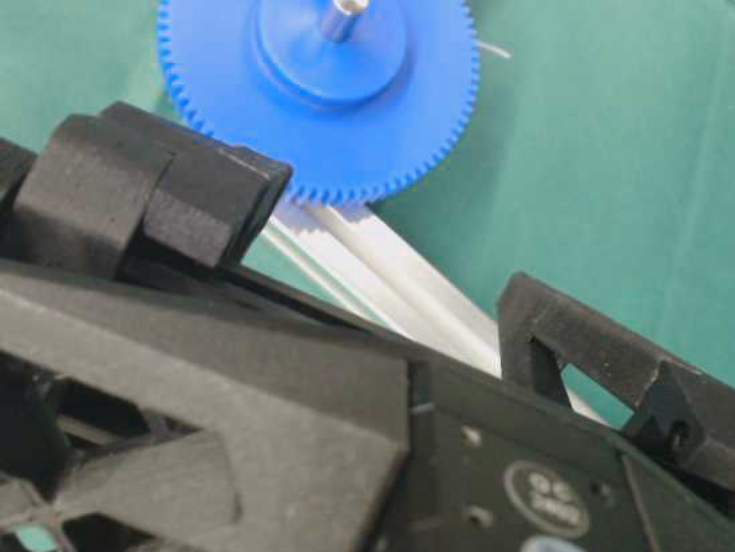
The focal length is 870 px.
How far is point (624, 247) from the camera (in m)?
0.361
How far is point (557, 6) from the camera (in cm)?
37.5
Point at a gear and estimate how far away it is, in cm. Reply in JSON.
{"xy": [382, 117], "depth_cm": 31.5}
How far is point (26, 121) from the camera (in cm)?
31.8
